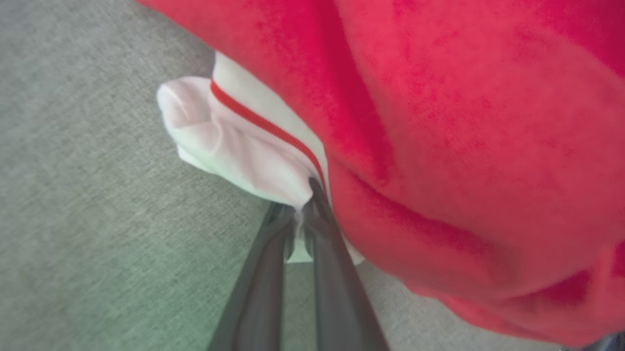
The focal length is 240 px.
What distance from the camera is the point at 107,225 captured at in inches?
3.11

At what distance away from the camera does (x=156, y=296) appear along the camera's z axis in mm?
82

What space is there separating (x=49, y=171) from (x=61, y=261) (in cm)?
3.1

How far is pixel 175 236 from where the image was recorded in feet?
0.270

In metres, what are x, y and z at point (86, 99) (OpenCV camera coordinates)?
(-0.076, -0.023, 0.078)

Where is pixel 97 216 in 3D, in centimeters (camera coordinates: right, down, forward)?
(-7.3, 1.7, 7.9)

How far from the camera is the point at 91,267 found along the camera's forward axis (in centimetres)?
7.9

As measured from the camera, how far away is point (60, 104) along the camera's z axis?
7.7 centimetres

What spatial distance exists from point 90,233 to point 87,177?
0.019 meters

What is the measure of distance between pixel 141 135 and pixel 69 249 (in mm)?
46

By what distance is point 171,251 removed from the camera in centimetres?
8.2

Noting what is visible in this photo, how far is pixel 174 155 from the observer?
8.2 centimetres

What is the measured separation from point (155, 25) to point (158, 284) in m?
0.091

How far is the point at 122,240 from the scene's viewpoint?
0.080 m
